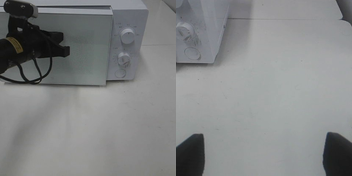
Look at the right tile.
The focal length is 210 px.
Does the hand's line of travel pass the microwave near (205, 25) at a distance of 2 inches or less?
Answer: No.
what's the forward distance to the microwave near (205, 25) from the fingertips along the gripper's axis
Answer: Around 37.0 centimetres.
